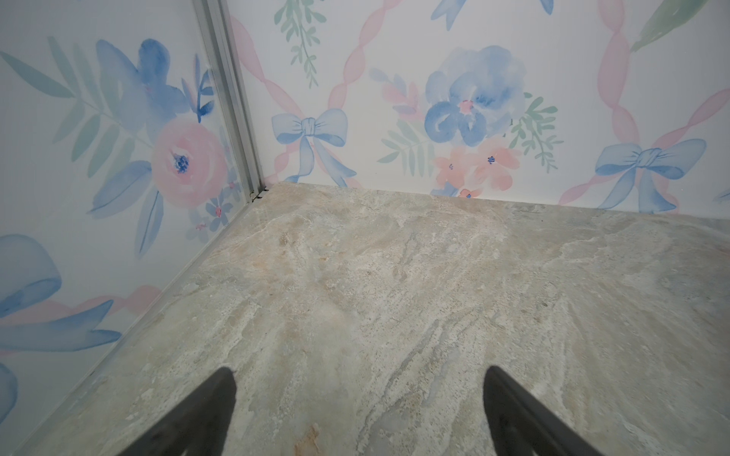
Camera-to-point [638, 247] range?
Options: 360 millimeters | 615 millimeters
360 millimeters
Camera-to-point [393, 304] range?
Options: 580 millimeters | 405 millimeters | 283 millimeters
283 millimeters
Camera-to-point [386, 85] range?
Options: 424 millimeters | 135 millimeters | 754 millimeters | 239 millimeters
424 millimeters
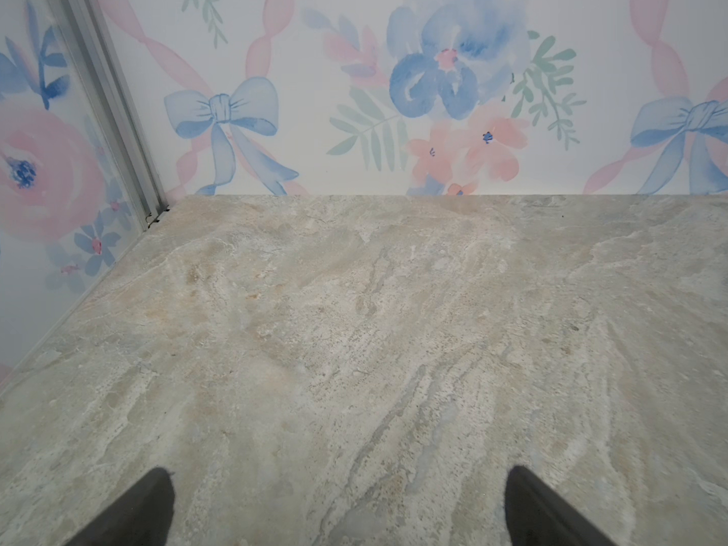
Camera-to-point [129, 353] range?
Options: 250 millimeters | 406 millimeters
250 millimeters
Camera-to-point [246, 275] range?
Options: 325 millimeters | 514 millimeters | 130 millimeters | 206 millimeters
325 millimeters
Camera-to-point [159, 116] range?
Options: 430 millimeters | 205 millimeters
430 millimeters
